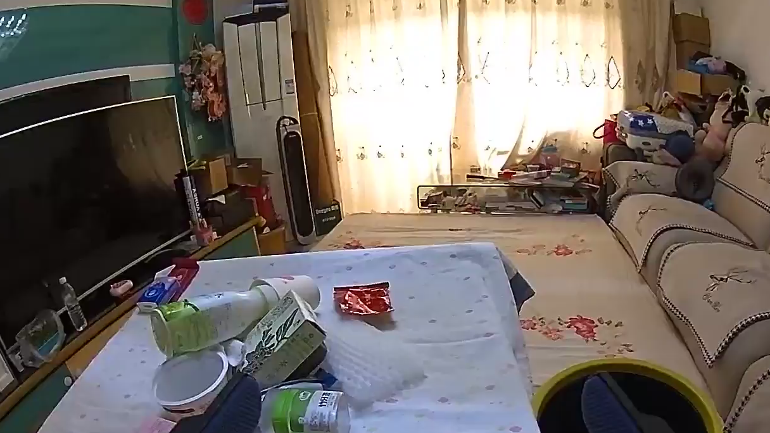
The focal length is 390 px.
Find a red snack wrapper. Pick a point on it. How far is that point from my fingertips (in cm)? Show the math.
Where the fingertips would meet: at (424, 375), depth ≈ 12.9 cm
Red snack wrapper: at (366, 301), depth ≈ 53.6 cm
Forward = object depth - fingertip depth = 53.6 - 12.9 = 40.7 cm
Right of the fingertips ≈ -7.7 cm
Down from the fingertips ≈ 0.9 cm
Total distance = √(forward² + right² + down²) = √(40.7² + (-7.7)² + 0.9²) = 41.4 cm
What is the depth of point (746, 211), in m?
1.423
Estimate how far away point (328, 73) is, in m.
2.871
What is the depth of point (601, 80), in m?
2.506
